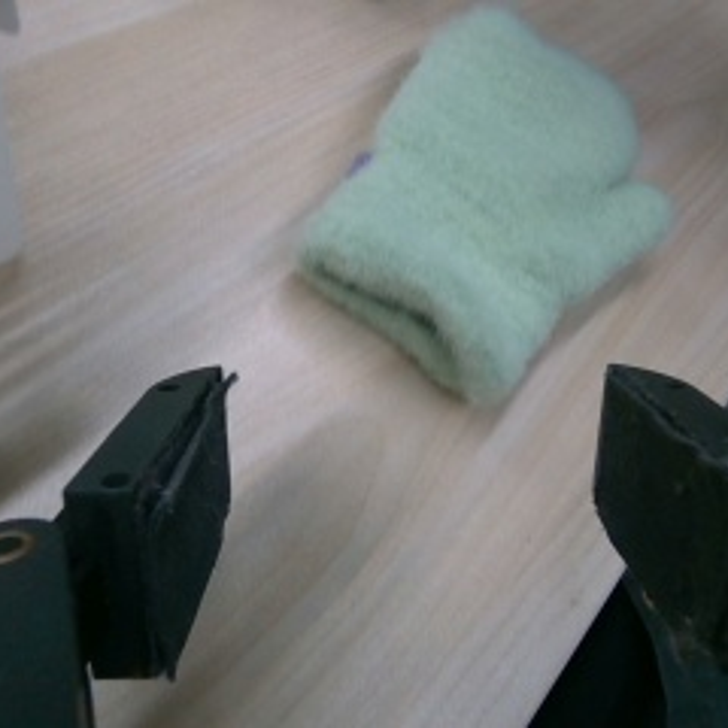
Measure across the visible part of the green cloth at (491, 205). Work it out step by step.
Real span ≈ 6.9 cm
Edges: (384, 122), (597, 288)
Span in the image = sqrt((597 - 384)^2 + (288 - 122)^2) = 270 px
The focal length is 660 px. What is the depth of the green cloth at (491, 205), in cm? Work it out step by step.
Depth = focal length * real span / span in the image = 660 * 6.9 / 270 = 16.9 cm
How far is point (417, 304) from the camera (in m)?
0.151
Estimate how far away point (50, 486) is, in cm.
12.1
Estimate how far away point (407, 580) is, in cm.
13.3
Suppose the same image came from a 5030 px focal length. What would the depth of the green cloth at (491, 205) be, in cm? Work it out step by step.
Depth = focal length * real span / span in the image = 5030 * 6.9 / 270 = 128.5 cm
